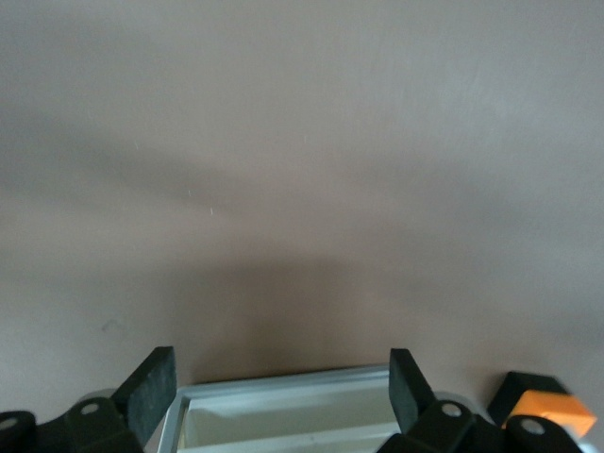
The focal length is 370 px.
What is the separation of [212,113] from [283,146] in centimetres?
6.6

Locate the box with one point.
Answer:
(548, 413)

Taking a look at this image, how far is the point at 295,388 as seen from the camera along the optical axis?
0.419 meters

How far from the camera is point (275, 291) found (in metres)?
0.385

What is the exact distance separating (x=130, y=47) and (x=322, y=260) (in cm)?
25.0

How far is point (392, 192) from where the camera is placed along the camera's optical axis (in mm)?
351

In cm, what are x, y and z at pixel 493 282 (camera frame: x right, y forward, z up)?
(21.0, 40.6, -5.8)

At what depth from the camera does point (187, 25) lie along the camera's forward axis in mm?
280

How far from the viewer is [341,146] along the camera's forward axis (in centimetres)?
32.9

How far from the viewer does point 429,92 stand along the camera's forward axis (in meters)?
0.316

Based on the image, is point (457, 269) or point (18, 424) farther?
point (457, 269)

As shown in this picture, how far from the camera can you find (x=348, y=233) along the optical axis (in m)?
0.365

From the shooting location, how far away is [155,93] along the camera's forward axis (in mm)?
298

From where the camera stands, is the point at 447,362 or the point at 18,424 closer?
the point at 18,424

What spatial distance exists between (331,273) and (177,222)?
0.529ft

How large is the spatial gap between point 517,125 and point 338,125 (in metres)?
0.168

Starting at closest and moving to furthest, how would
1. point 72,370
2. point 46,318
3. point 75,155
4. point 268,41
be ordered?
point 268,41 < point 75,155 < point 46,318 < point 72,370

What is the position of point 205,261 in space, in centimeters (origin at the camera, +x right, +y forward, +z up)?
(-9.9, 36.4, -3.1)
